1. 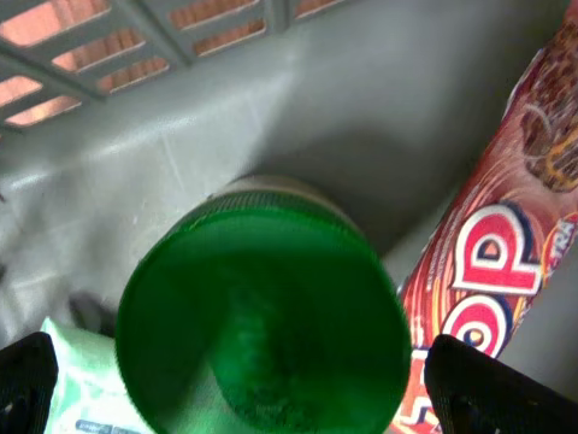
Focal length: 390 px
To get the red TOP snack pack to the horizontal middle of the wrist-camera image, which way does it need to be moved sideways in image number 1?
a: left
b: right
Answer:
a
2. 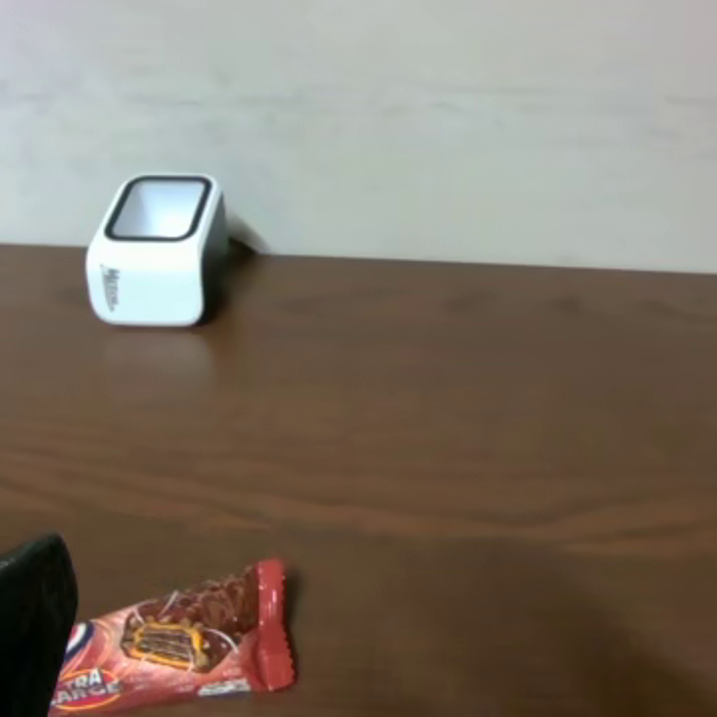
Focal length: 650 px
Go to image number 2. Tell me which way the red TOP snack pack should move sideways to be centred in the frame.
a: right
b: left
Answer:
a
